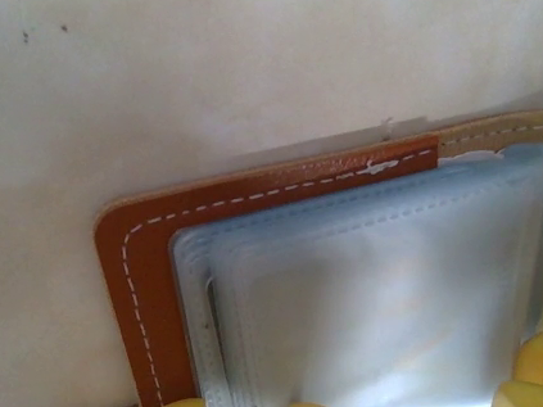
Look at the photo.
The distance of the table seen at x=100, y=57 from the point at x=512, y=202 is about 7.0 cm.
From where the picture was taken, the table seen at x=100, y=57 is about 6.6 cm away.
Relative to the camera, the point at x=250, y=229 sits at a depth of 7.6 cm.
